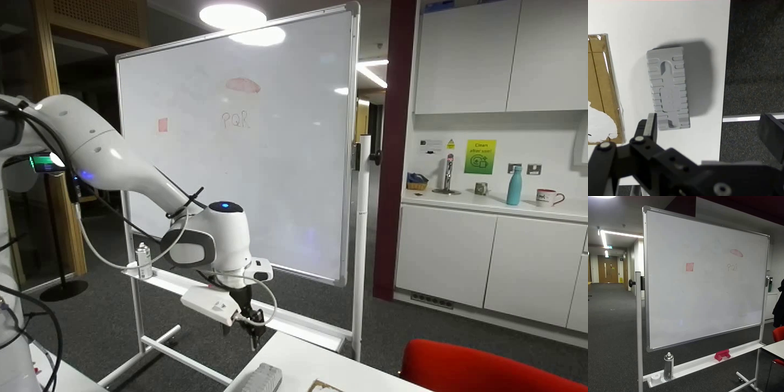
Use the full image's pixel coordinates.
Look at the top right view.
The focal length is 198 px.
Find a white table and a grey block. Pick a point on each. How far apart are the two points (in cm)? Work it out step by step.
White table: at (677, 21), depth ≈ 29.4 cm
Grey block: at (670, 89), depth ≈ 27.9 cm
Difference in the image plane ≈ 10.2 cm
Depth difference = 29.4 − 27.9 = 1.5 cm
Straight-line distance = √(difference in the image plane² + depth difference²) = √(10.2² + 1.5²) = 10.3 cm
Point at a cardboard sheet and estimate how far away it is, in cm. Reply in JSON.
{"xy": [589, 73], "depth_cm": 32.7}
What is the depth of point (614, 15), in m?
0.292
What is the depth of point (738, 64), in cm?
108.4
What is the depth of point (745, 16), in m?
0.983
